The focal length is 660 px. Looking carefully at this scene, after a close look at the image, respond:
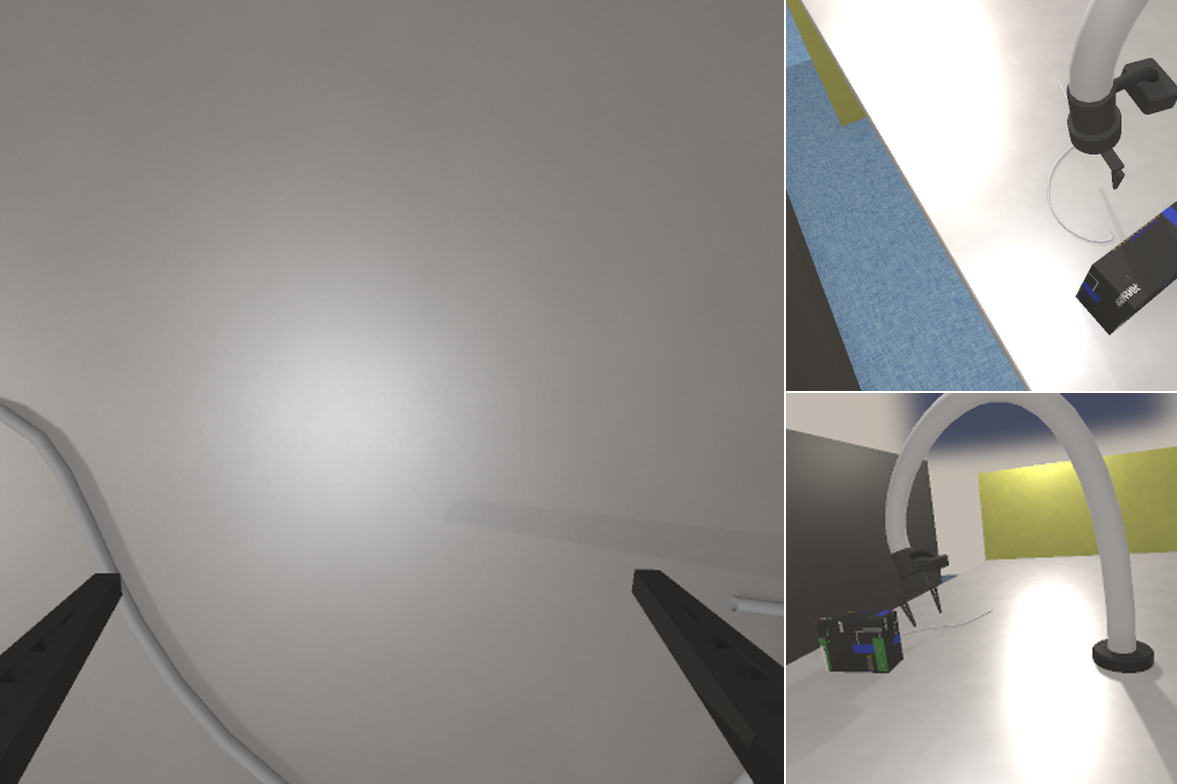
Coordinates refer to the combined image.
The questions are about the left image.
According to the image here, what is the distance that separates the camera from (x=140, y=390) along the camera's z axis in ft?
0.472

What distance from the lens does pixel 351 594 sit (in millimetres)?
145

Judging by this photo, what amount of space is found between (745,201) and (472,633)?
111 millimetres

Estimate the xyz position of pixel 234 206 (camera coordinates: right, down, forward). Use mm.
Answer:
(-35, -41, 144)

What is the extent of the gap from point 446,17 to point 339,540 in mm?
118

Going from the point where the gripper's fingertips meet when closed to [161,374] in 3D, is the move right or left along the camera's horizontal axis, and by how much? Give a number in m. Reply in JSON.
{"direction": "left", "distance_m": 0.049}

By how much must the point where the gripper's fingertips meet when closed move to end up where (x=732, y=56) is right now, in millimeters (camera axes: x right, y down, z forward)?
(77, -104, 41)

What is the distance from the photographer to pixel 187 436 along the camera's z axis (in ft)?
0.473

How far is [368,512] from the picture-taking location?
0.145 metres

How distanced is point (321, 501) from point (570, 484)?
5.5 cm

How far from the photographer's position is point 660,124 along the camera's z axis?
147 millimetres

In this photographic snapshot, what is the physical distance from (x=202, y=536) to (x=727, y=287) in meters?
0.127

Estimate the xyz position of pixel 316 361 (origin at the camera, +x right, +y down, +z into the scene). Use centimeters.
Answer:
(-1.7, -0.7, 14.5)

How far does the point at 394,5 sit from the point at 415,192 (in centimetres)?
4.1

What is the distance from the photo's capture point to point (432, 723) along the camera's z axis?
0.478 feet

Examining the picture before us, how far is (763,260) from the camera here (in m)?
0.148

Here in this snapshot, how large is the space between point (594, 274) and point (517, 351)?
0.024 metres

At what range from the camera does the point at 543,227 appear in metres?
0.146

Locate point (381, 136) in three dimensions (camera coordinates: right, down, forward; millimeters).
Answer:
(-3, -56, 145)

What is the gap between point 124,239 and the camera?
144mm
